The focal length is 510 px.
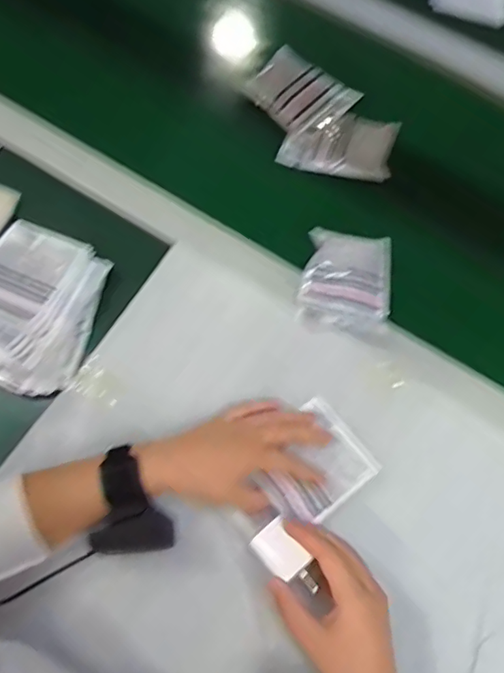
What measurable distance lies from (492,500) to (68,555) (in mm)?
406

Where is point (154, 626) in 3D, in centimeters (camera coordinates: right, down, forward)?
(-8.6, 25.5, 45.3)

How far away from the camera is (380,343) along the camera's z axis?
1.812 ft

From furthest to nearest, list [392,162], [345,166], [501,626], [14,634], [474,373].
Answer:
[392,162] > [345,166] > [474,373] > [501,626] > [14,634]

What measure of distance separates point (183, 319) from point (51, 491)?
21.4 centimetres

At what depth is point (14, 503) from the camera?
0.432 meters

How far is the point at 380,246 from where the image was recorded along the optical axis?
0.593m

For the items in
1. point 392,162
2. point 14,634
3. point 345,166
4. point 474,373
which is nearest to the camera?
point 14,634

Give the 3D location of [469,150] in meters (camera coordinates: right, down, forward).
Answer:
(0.318, -0.272, 0.754)

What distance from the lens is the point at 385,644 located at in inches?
15.69

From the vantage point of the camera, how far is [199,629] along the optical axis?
0.454 m

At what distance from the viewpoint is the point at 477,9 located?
2.462 feet

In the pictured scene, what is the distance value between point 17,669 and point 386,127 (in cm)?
68.4

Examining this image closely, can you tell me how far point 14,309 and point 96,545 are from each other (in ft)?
0.813

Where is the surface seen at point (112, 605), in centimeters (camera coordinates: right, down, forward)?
(-12.3, 23.6, 45.2)

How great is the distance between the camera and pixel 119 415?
0.527 meters

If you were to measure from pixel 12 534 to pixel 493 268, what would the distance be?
72.3 centimetres

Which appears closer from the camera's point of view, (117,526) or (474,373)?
(117,526)

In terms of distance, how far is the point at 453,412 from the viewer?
21.21 inches

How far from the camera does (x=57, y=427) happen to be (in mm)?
507

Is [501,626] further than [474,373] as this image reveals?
No

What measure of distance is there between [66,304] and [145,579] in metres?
0.280

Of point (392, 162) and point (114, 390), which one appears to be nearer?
point (114, 390)
